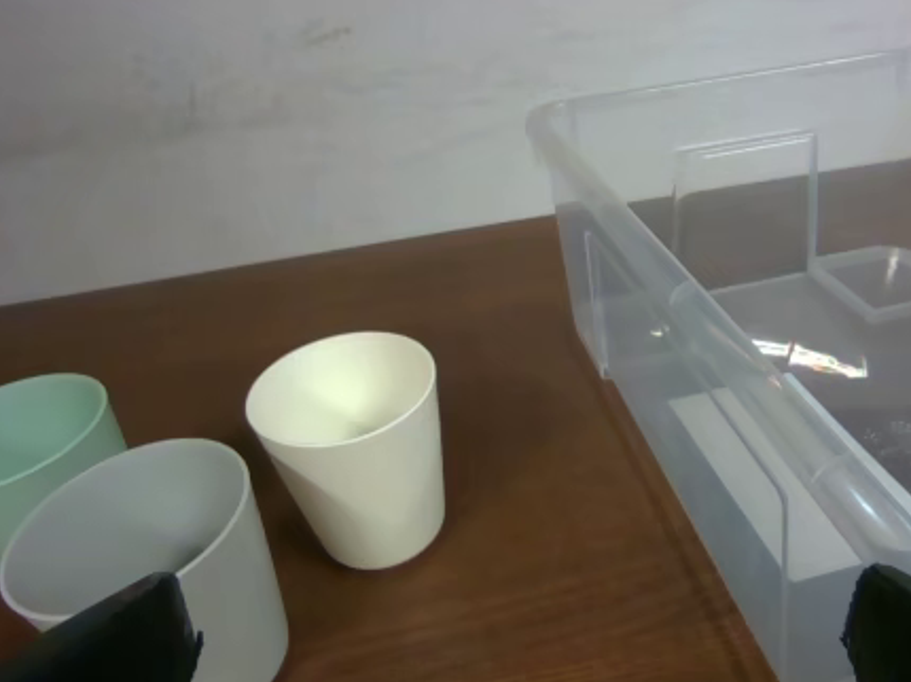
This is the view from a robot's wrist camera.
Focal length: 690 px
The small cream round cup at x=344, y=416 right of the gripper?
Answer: No
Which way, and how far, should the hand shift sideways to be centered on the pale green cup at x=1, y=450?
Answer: Left 23.4 cm
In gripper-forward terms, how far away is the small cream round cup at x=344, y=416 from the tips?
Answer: 20.7 cm
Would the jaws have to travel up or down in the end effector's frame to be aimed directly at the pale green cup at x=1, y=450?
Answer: Down
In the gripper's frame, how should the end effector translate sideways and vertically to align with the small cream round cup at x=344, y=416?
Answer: Left 8.6 cm; down 9.1 cm
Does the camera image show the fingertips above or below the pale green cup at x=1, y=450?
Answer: Below
